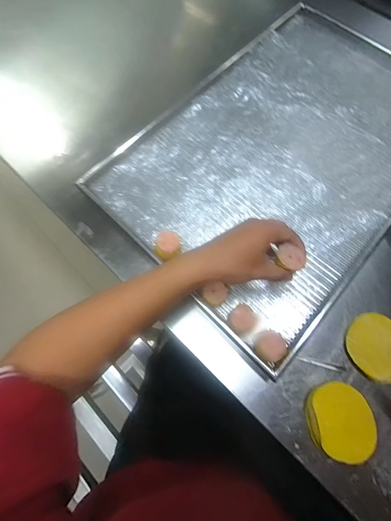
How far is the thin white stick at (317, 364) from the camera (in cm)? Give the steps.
Opposite edges: (296, 357), (343, 371)
Physical span ≈ 6.8 cm
Span in the image = √((343 - 296)² + (371 - 357)²) = 49 px
Focal length ≈ 290 px
Depth = focal length × physical span / span in the image = 290 × 6.8 / 49 = 40.2 cm
